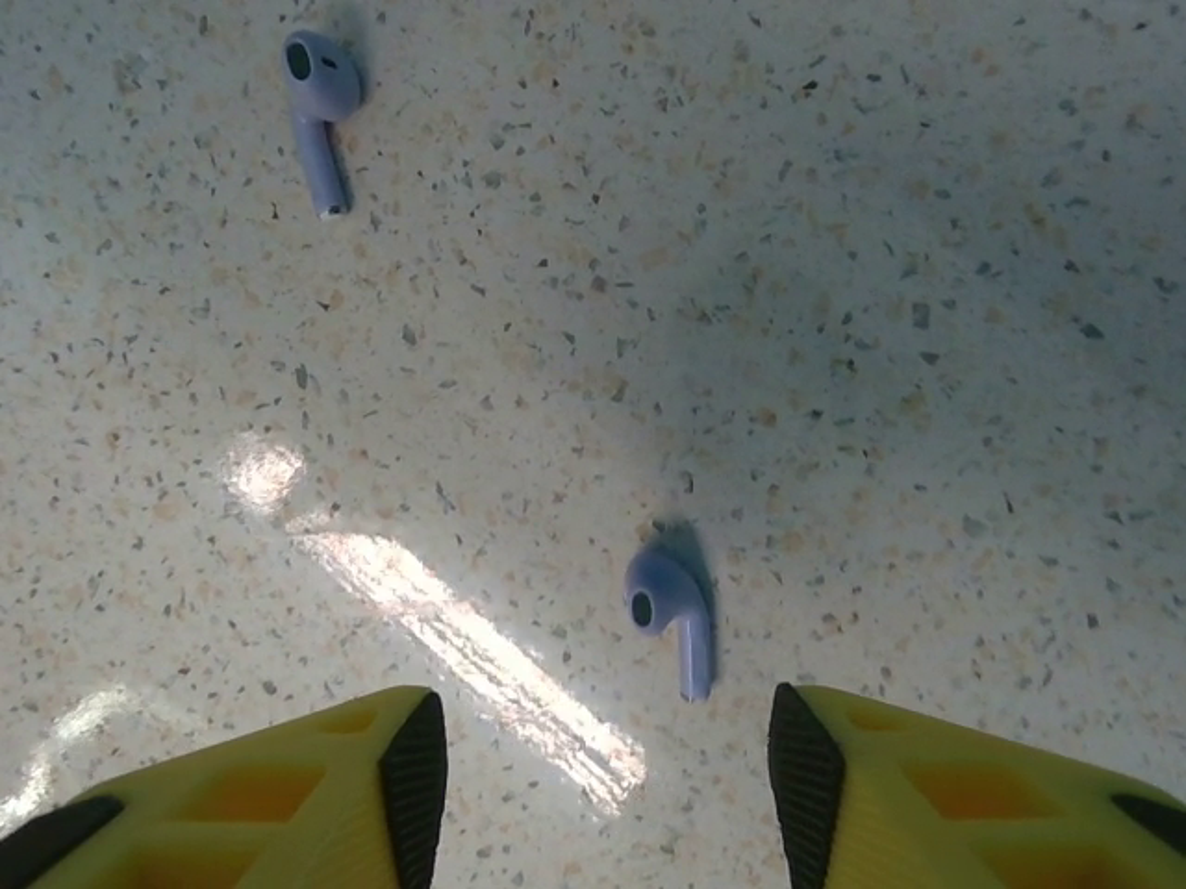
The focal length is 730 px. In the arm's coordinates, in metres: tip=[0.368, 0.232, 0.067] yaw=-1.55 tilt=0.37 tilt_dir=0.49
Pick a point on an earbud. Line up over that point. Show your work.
Earbud: pixel (664, 593)
Going straight down, the gripper lands at: (642, 612)
Gap right in the image ≈ 0.004 m
Gap up in the image ≈ 0.003 m
Image right, in the arm's axes = (cos(yaw), sin(yaw)) = (cos(-1.55), sin(-1.55)) = (0.021, -1.000)
Image up, in the arm's axes = (-sin(yaw), cos(yaw)) = (1.000, 0.021)
Move = gap right × image right + gap up × image up = 0.004 × (0.021, -1.000) + 0.003 × (1.000, 0.021) = (0.003, -0.004) m
New position = tip + move = (0.368, 0.232) + (0.003, -0.004) = (0.371, 0.228) m
Distance to move = √(0.003² + (-0.004)²) = 0.005 m
Lined up before moving (within 0.02 m)? 0.005 < 0.02, so yes
